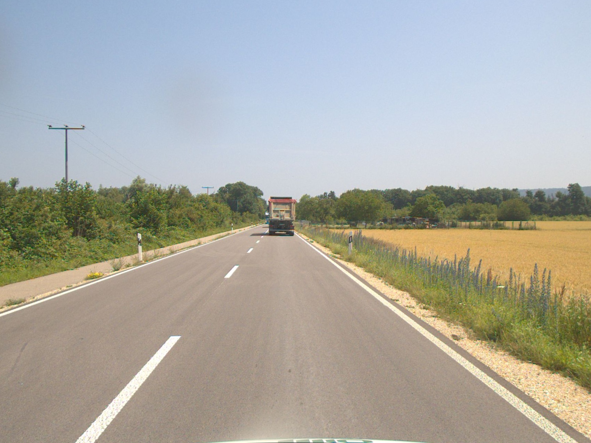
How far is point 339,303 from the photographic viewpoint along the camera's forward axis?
36.5 ft

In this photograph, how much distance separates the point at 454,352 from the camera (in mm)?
7067

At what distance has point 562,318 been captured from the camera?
344 inches

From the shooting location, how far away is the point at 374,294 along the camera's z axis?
40.8ft

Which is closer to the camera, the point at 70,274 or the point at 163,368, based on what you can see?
the point at 163,368

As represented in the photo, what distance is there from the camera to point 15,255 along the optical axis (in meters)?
21.5

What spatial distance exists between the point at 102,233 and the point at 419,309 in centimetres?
2641

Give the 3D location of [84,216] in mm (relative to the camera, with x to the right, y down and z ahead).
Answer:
(-11819, -268, 33407)

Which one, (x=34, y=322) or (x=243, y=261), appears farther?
(x=243, y=261)

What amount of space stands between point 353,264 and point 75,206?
18156 millimetres

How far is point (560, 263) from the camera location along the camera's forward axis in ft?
90.9

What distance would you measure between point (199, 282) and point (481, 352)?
8.87m

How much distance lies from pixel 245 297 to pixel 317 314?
240cm

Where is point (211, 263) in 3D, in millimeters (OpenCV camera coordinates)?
(-3019, 1423, 21327)

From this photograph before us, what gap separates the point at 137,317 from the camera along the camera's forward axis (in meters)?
9.60

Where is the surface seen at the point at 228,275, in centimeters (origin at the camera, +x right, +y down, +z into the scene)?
(-184, 141, 1631)

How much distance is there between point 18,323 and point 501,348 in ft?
23.5

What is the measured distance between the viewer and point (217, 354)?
6.80 m

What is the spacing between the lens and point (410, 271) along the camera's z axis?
1615 cm

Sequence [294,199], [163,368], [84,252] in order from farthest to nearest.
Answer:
1. [294,199]
2. [84,252]
3. [163,368]

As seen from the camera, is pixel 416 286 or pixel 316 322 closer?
pixel 316 322

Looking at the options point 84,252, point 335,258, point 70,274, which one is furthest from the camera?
point 84,252

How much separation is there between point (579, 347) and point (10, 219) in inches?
915
